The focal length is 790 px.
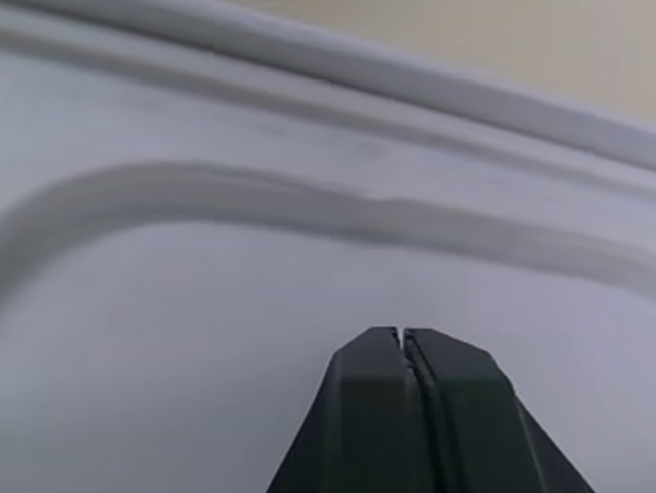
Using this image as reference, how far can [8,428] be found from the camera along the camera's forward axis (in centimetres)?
8.4

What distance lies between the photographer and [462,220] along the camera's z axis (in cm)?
12.1

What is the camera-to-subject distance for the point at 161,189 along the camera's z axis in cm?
10.4

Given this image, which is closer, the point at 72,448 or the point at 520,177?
the point at 72,448

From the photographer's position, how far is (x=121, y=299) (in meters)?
0.097

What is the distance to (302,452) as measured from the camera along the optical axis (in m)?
0.070

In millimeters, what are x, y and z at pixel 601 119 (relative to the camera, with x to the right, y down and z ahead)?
(46, -21, 132)

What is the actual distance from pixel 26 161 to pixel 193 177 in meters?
0.021

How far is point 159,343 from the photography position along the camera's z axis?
0.314ft

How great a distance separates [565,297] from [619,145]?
31 mm

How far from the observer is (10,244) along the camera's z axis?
0.306ft

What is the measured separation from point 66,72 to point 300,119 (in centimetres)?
3.3

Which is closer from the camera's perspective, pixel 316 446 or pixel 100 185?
pixel 316 446

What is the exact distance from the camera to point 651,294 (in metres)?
0.135

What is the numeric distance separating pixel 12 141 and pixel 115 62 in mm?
18

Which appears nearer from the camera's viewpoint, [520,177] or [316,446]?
[316,446]

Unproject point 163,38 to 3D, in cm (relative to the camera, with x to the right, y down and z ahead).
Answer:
(-2.3, -2.9, 11.0)

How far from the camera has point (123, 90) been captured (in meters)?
0.106

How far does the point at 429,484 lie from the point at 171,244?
5.2cm

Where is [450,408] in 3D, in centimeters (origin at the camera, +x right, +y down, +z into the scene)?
(1.1, 1.5, 7.1)
